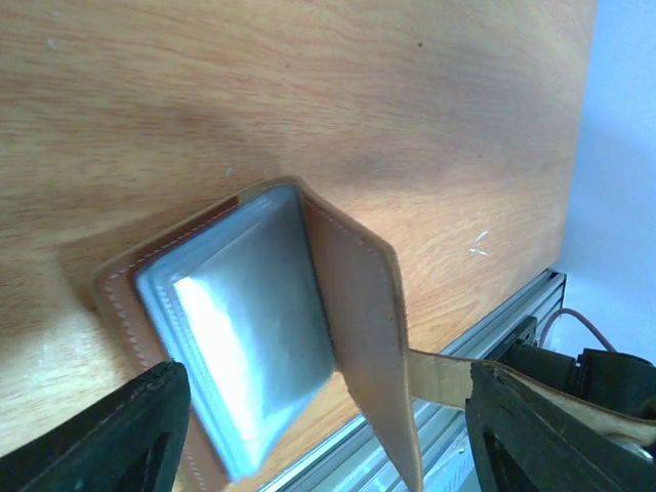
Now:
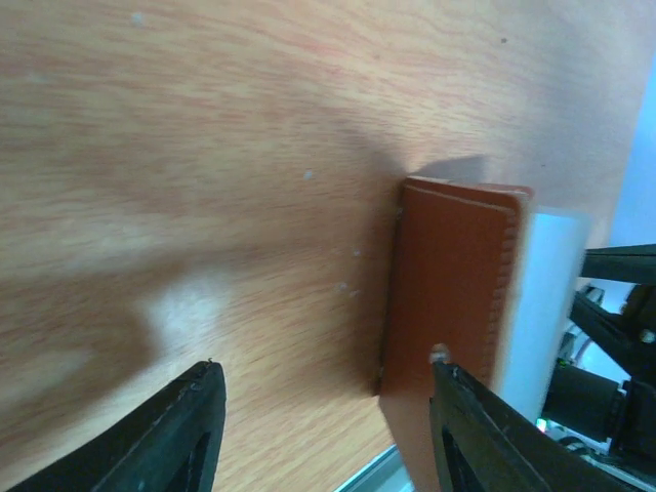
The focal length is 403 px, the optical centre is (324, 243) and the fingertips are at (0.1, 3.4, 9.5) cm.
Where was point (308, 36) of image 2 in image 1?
[216, 51]
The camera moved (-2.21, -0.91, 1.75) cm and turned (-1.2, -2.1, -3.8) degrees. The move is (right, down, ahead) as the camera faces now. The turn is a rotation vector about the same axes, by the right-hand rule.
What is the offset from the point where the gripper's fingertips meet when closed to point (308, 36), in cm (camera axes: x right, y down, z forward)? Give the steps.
In image 1: (216, 51)
Lens distortion: small
With the camera's turn undone = (216, 51) rotated by (1.2, 2.1, 3.8) degrees = (244, 36)
Shift in x = 244 − 308 = -64 px
Pixels from centre = 244 − 324 = -80 px
Depth = (focal length × move right − pixels from centre × move ahead) / shift = (403 × (-2.21) − (-80) × 1.75) / (-64) = (-890.63 − (-140)) / (-64) = -750.63 / (-64) = 11.7 cm
Right of the camera = (x − centre x) × depth / focal length = (308 − 324) × 11.7 / 403 = -0.5 cm
Down from the camera = (y − centre y) × depth / focal length = (36 − 243) × 11.7 / 403 = -6.0 cm
Offset = (right, down, depth) − fingertips = (-0.5, -6.0, 11.7) − (0.1, 3.4, 9.5) = (-0.6, -9.4, 2.2) cm
Between the fingers? no
